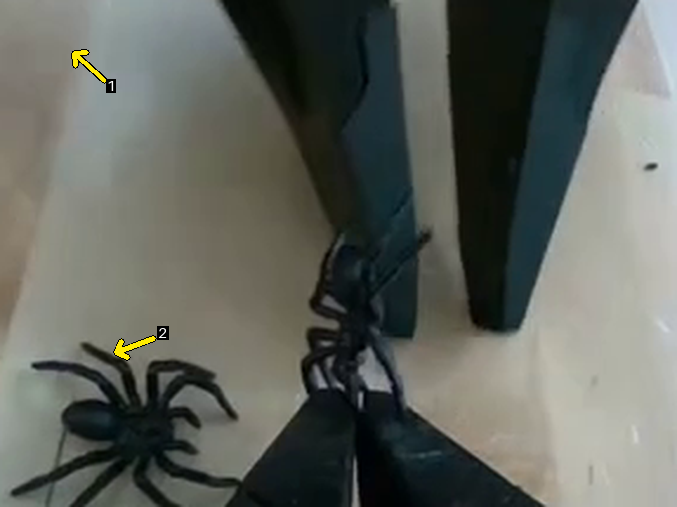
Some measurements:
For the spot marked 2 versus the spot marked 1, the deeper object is the spot marked 1.
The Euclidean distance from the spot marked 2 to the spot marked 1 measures 7.0 centimeters.
